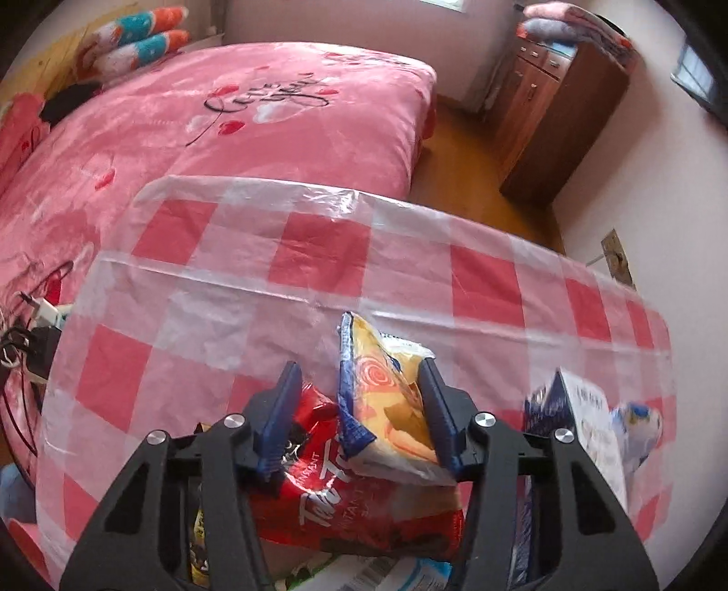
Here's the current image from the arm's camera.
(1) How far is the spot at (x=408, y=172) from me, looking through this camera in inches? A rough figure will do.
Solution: 18 in
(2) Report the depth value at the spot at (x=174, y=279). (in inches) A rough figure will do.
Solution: 6 in
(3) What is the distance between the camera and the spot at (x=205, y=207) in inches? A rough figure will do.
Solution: 7 in
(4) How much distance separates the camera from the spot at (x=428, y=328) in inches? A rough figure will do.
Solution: 6 in
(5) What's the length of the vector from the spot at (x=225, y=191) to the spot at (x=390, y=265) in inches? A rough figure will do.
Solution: 5 in
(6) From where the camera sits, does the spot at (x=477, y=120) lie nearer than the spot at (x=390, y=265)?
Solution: No
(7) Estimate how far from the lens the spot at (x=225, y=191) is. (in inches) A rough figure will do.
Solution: 7 in
